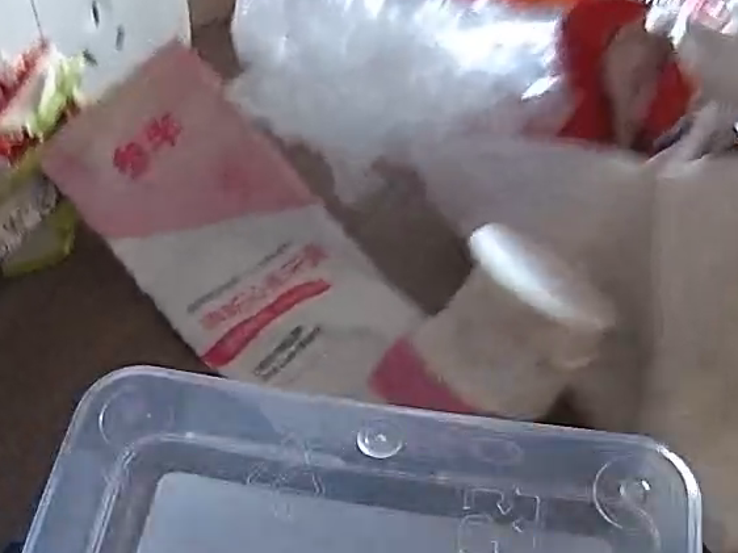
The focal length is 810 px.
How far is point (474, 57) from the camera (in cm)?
17.6
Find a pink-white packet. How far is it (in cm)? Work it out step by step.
Pixel: (216, 227)
Edges: (182, 338), (328, 213)
Span in the image = √((328 − 182)² + (338 − 213)²) = 192 px
True span ≈ 4.8 cm
Depth = focal length × true span / span in the image = 810 × 4.8 / 192 = 20.2 cm
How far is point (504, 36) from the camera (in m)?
0.179
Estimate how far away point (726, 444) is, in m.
0.138
